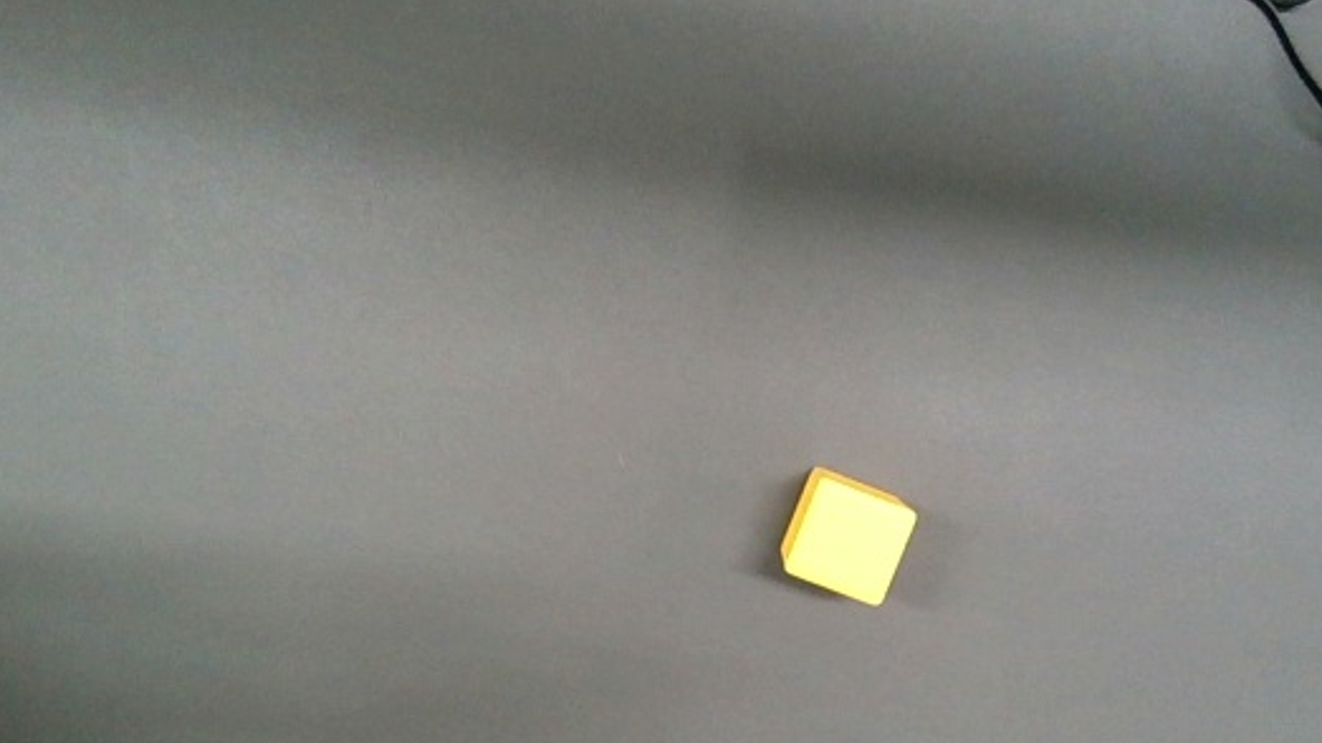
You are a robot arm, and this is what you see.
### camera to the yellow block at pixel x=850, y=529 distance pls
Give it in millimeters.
About 466 millimeters from the camera.

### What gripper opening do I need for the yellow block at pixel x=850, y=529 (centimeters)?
It measures about 5.4 centimeters.

